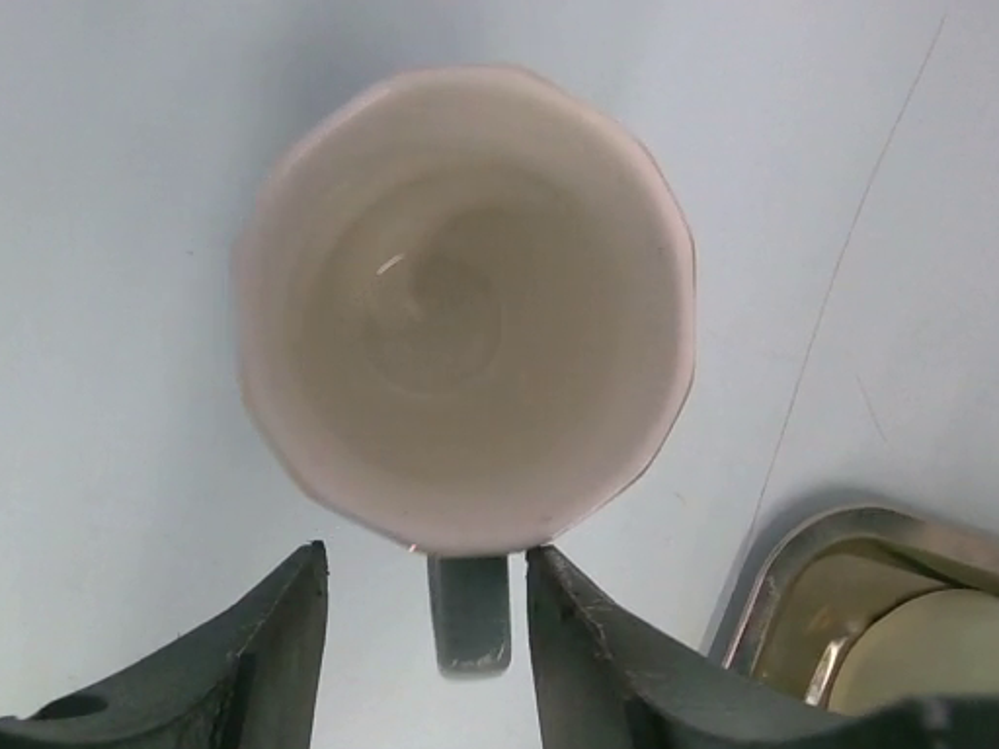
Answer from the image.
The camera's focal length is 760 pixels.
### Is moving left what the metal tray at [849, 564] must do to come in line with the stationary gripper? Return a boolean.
true

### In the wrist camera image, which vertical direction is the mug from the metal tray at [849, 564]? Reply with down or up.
up

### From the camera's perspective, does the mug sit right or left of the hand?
right

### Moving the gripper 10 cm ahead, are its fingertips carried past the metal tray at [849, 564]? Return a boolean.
true

